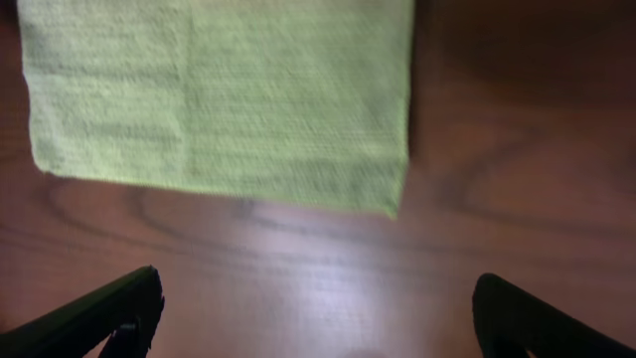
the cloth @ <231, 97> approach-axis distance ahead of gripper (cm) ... 14.9
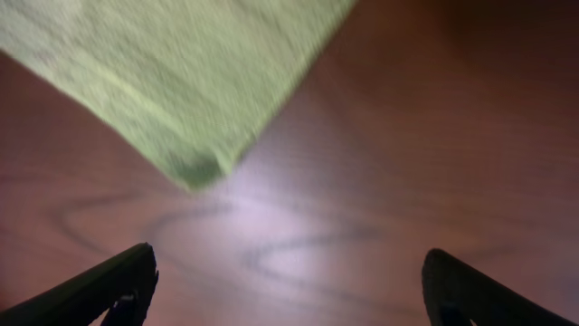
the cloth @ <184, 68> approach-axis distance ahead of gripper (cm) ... 14.7
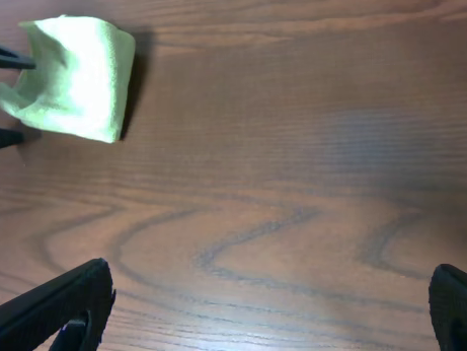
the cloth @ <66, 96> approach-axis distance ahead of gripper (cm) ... 28.5
